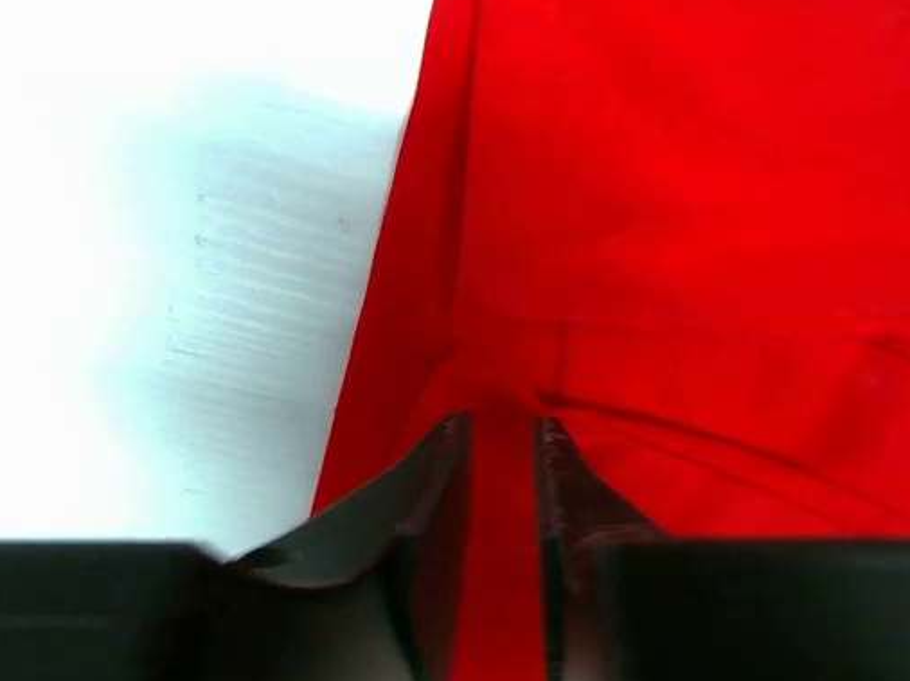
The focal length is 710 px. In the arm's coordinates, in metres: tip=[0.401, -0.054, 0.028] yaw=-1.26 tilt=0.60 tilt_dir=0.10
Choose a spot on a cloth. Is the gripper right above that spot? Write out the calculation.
Cloth: at (749, 205)
Going straight down, the gripper lands at: (492, 399)
Gap right in the image ≈ 0.057 m
Gap up in the image ≈ 0.045 m
Image right, in the arm's axes = (cos(yaw), sin(yaw)) = (cos(-1.26), sin(-1.26)) = (0.306, -0.952)
Image up, in the arm's axes = (-sin(yaw), cos(yaw)) = (0.952, 0.306)
Move = gap right × image right + gap up × image up = 0.057 × (0.306, -0.952) + 0.045 × (0.952, 0.306) = (0.060, -0.040) m
Goal = tip + move = (0.401, -0.054) + (0.060, -0.040) = (0.461, -0.094) m
Length of the move = √(0.060² + (-0.040)²) = 0.072 m
Lined up (within 0.02 m)? 0.072 ≥ 0.02, so no
